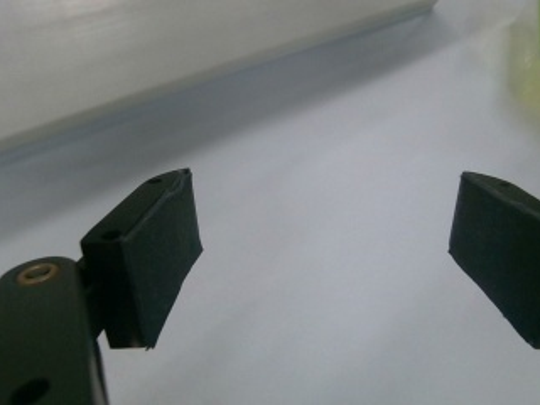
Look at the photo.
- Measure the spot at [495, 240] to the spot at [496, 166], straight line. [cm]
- 21.5 cm
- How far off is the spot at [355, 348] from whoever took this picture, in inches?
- 7.2 in
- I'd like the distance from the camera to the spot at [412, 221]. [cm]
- 22.7 cm
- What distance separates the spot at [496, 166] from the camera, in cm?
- 26.4 cm
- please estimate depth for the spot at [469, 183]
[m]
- 0.095 m
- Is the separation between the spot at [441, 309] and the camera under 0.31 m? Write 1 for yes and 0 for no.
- 1
